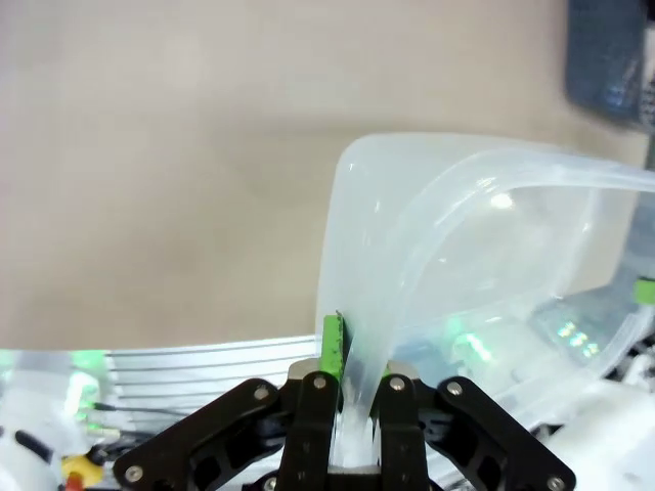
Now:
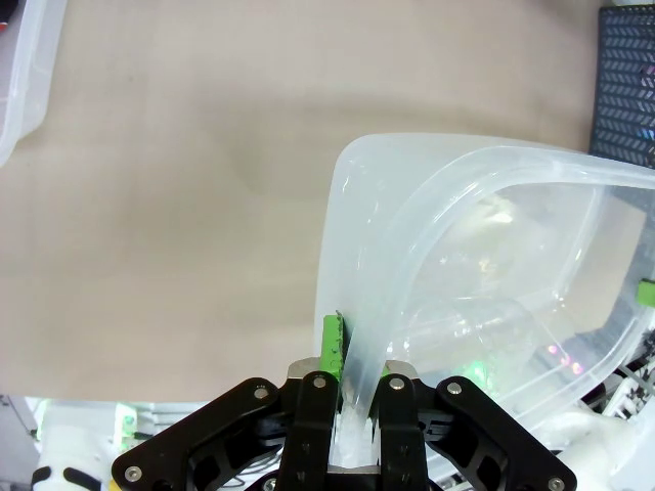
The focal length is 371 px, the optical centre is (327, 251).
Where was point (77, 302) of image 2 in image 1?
[11, 235]
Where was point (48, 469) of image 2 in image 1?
[2, 429]
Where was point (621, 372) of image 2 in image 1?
[633, 351]
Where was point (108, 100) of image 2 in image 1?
[43, 31]
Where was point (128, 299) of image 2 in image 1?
[56, 228]
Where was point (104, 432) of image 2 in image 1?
[56, 396]
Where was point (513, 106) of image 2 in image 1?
[465, 17]
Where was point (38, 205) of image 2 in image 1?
out of view
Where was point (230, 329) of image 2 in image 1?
[160, 262]
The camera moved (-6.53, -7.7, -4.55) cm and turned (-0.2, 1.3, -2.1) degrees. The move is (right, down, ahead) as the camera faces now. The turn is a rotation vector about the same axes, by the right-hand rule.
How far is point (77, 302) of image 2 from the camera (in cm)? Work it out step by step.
Match in image 1: (11, 235)
Lens distortion: too large to triangulate
Depth by eye ~ 30.2 cm
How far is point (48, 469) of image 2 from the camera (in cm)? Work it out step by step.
Match in image 1: (2, 429)
Lens distortion: too large to triangulate
Depth by eye ~ 32.7 cm
